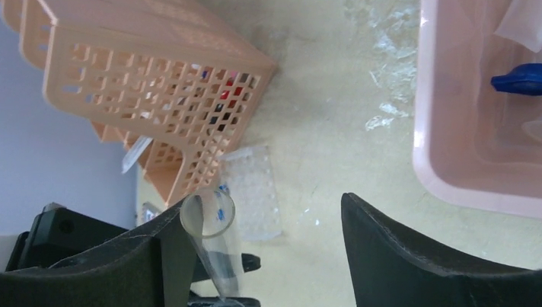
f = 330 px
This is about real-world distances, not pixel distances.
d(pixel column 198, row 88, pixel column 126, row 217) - 0.529 m
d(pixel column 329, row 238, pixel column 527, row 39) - 0.292 m
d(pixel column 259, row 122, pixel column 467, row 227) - 0.302 m
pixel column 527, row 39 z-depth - 0.251 m
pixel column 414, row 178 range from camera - 0.354 m
